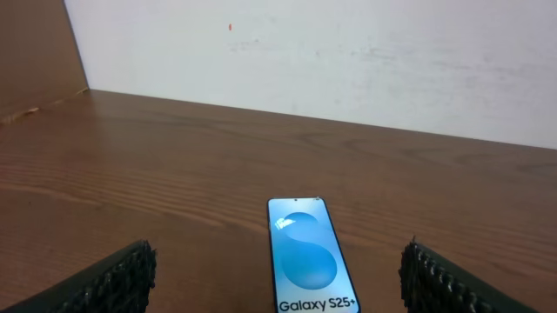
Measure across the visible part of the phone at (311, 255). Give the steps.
Real size ~ 7.3 cm
Edges: (272, 258), (341, 253)
Size in the image = sqrt((341 - 272)**2 + (258 - 253)**2) = 69 px
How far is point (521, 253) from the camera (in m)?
0.325
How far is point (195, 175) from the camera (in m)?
0.409
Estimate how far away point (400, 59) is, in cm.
53.2
